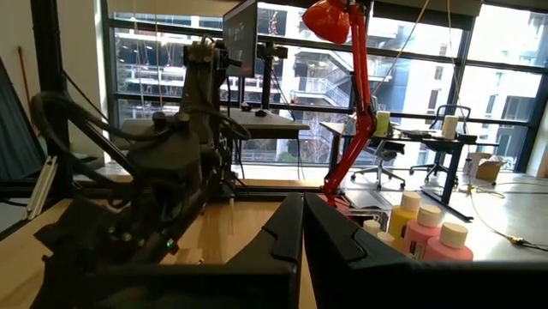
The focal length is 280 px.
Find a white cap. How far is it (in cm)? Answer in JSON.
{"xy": [454, 234], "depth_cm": 32.3}
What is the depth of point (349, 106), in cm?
361.9
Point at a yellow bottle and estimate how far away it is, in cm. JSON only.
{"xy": [404, 211], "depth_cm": 42.5}
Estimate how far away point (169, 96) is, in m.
3.461
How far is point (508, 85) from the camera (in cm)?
392.1
